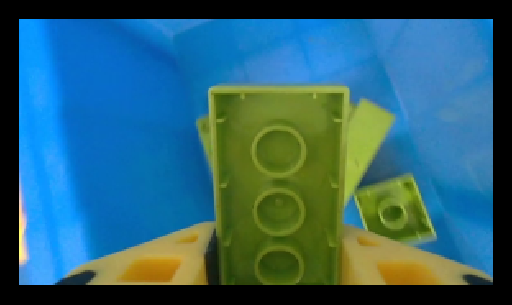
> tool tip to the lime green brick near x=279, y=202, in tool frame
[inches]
Right by 0.0 in, up by 0.6 in and back by 0.1 in
